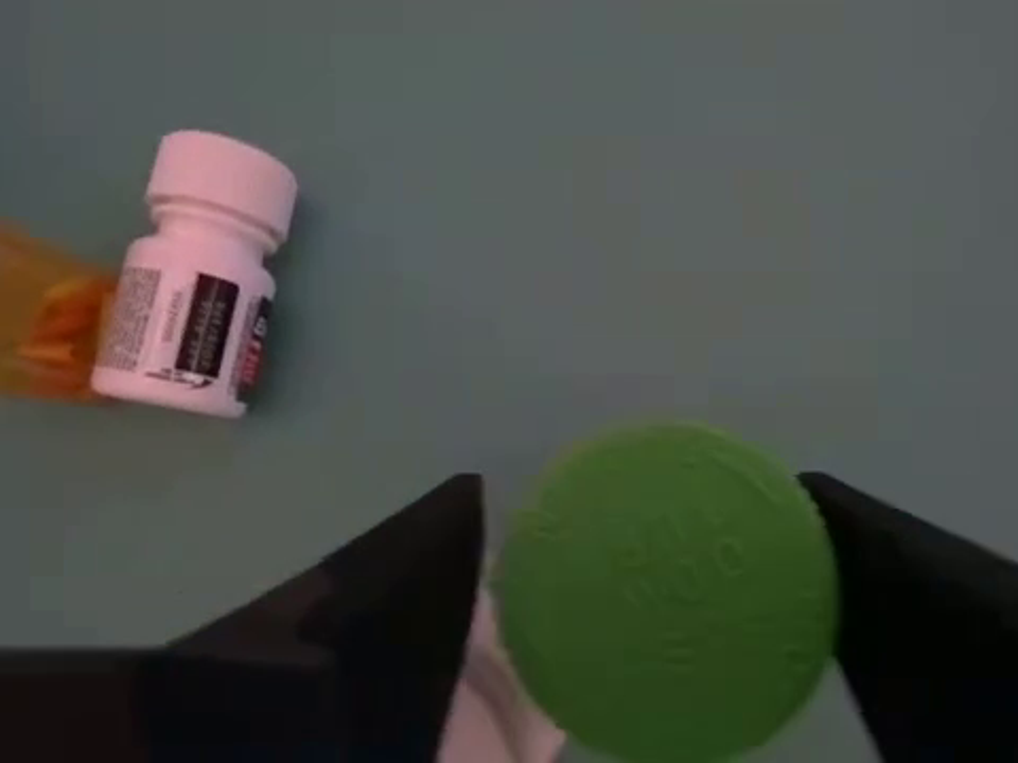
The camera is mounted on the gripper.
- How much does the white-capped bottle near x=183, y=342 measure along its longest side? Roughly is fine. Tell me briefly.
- Measured along its longest side, the white-capped bottle near x=183, y=342 is about 7 cm.
